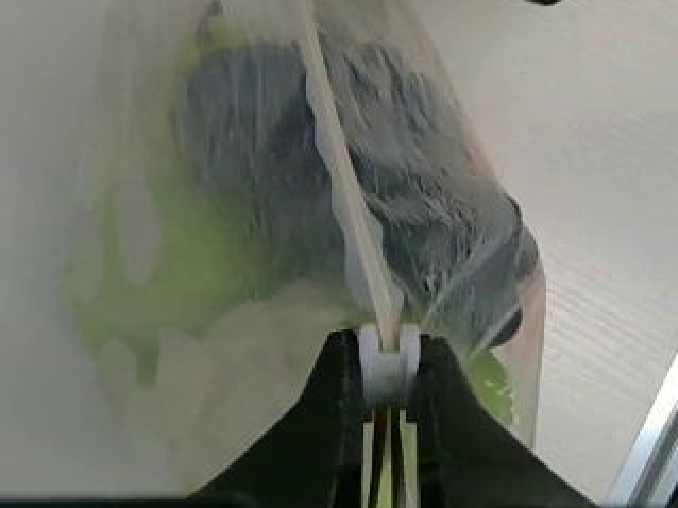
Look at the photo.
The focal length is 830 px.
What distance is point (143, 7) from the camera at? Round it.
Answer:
Approximately 15 inches.
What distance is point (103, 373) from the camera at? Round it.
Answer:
Approximately 14 inches.
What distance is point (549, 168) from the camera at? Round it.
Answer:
Approximately 15 inches.
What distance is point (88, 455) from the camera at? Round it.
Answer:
Approximately 14 inches.
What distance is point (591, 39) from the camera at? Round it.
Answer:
Approximately 15 inches.
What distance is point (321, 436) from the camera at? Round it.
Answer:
Approximately 4 inches.
